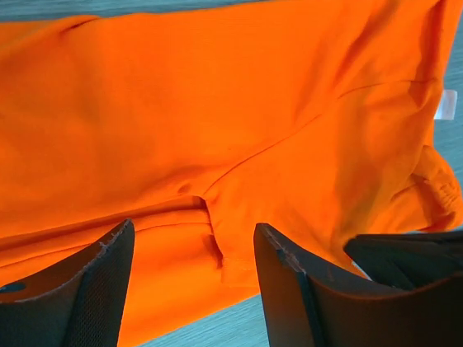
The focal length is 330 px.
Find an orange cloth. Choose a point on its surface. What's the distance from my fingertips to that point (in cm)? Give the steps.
Where the fingertips would meet: at (196, 227), depth ~ 14.9 cm
Orange cloth: at (201, 124), depth ~ 19.9 cm
Ahead = object depth - fingertip depth = 19.9 - 14.9 = 5.0 cm
Right of the fingertips ~ 0.2 cm
Down from the fingertips ~ -5.7 cm
Distance = sqrt(ahead**2 + right**2 + down**2) = sqrt(5.0**2 + 0.2**2 + (-5.7)**2) = 7.6 cm
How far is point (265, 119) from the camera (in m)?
0.217
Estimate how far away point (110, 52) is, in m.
0.166
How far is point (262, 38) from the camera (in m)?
0.201
